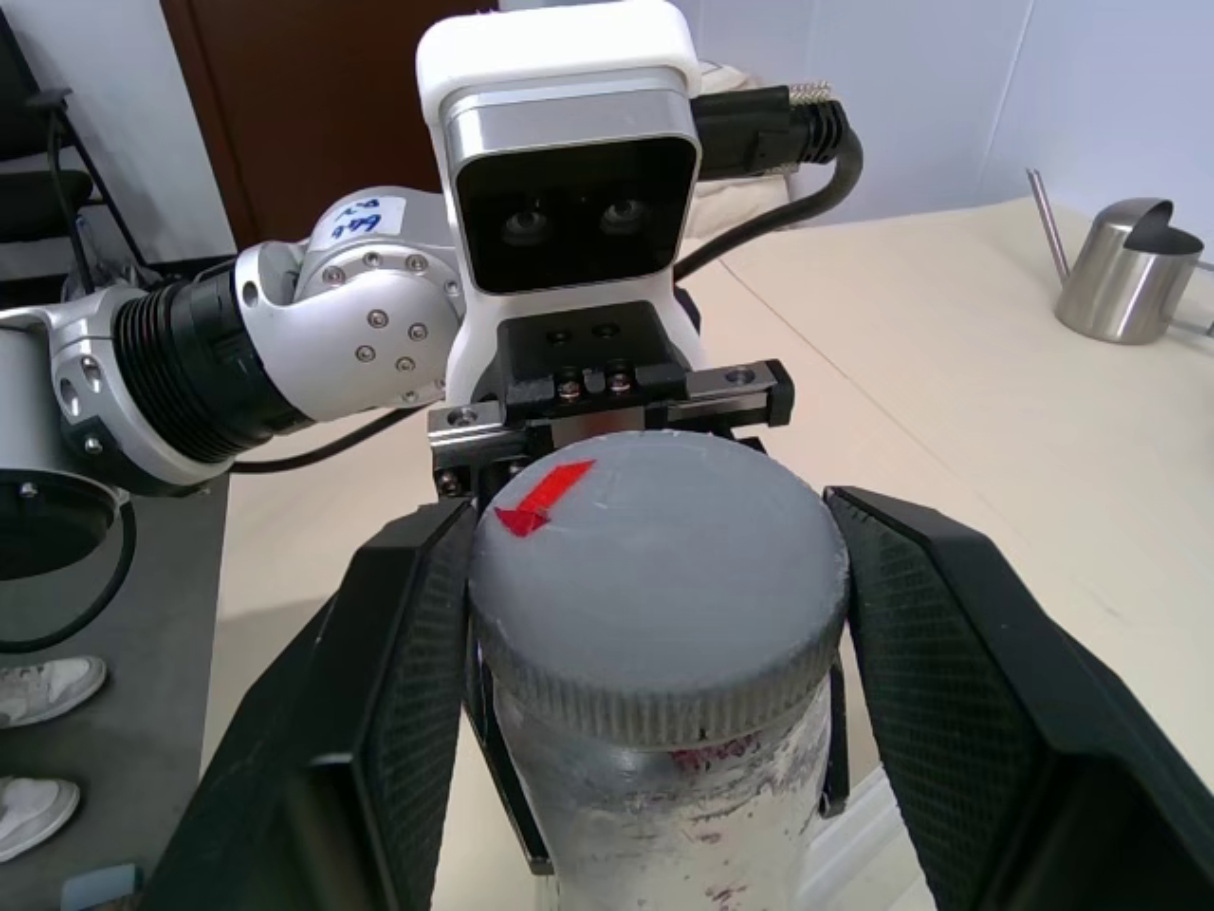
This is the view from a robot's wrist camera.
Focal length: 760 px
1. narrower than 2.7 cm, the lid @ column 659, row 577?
no
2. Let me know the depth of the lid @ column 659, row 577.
I'd say 89 mm.
